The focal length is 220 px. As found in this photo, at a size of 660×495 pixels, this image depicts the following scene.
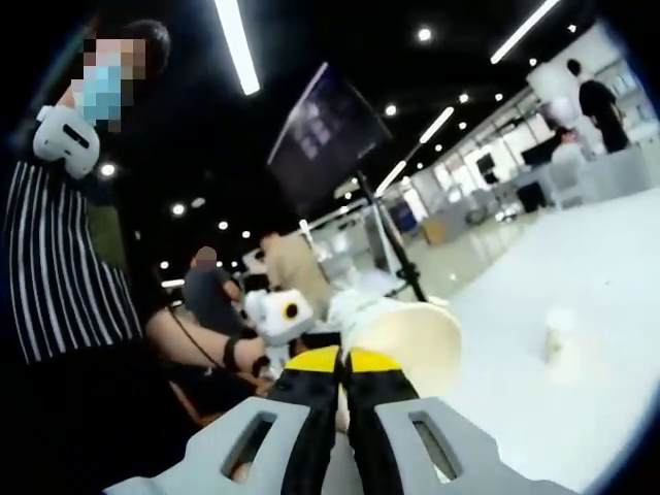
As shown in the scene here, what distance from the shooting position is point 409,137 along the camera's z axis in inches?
173.37

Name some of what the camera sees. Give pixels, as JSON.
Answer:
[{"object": "small cup", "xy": [558, 335]}]

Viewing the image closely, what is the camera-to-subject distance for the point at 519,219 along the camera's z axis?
3.545 m

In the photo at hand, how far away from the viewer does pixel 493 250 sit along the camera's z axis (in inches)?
120.44

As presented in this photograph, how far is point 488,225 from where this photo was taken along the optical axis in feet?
15.004

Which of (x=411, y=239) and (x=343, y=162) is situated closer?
(x=343, y=162)

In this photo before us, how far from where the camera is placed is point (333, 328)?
0.315m

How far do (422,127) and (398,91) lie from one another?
1.673m

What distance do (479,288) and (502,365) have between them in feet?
1.320

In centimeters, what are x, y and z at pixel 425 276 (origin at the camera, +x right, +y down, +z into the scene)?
(157.7, 49.3, 388.3)

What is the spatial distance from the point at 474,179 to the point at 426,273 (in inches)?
126.05

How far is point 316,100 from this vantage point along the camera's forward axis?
1.908ft

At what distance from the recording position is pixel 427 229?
17.461 ft

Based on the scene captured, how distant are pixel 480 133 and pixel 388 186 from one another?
3207 mm

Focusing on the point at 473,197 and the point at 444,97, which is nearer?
the point at 444,97

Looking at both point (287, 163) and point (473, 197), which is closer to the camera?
point (287, 163)

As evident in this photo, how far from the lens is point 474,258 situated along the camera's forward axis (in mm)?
3262

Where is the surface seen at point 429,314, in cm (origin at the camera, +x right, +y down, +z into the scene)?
(4.6, 3.3, 10.6)
